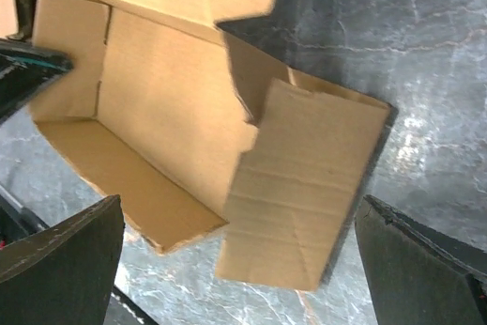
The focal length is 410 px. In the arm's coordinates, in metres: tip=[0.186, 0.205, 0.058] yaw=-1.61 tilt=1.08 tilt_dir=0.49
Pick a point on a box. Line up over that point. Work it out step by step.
Box: pixel (196, 129)
Going straight down, the gripper lands at: (246, 202)
Gap right in the image ≈ -0.078 m
Gap up in the image ≈ 0.032 m
Image right, in the arm's axes = (cos(yaw), sin(yaw)) = (cos(-1.61), sin(-1.61)) = (-0.039, -0.999)
Image up, in the arm's axes = (-sin(yaw), cos(yaw)) = (0.999, -0.039)
Move = gap right × image right + gap up × image up = -0.078 × (-0.039, -0.999) + 0.032 × (0.999, -0.039) = (0.035, 0.077) m
Target = tip + move = (0.186, 0.205) + (0.035, 0.077) = (0.221, 0.282) m
Length of the move = √(0.035² + 0.077²) = 0.085 m
Lined up before moving (within 0.02 m)? 0.085 ≥ 0.02, so no
